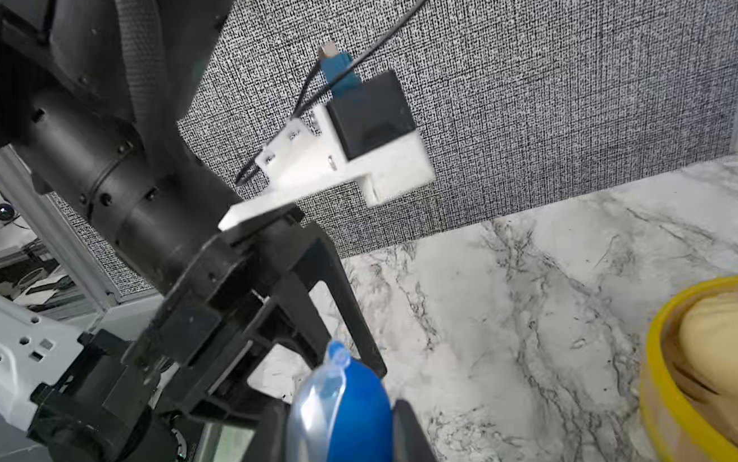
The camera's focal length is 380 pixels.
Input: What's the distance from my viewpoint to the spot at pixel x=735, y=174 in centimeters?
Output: 49.6
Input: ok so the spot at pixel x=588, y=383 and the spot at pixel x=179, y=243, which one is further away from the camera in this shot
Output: spot at pixel x=588, y=383
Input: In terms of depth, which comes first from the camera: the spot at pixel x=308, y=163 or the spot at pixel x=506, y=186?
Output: spot at pixel x=308, y=163
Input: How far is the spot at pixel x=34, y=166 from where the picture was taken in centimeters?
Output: 15.8
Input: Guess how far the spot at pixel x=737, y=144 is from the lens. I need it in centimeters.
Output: 56.9
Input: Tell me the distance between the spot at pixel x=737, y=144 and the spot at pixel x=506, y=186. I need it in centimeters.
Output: 31.1
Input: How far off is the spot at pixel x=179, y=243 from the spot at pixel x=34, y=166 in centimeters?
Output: 7.8
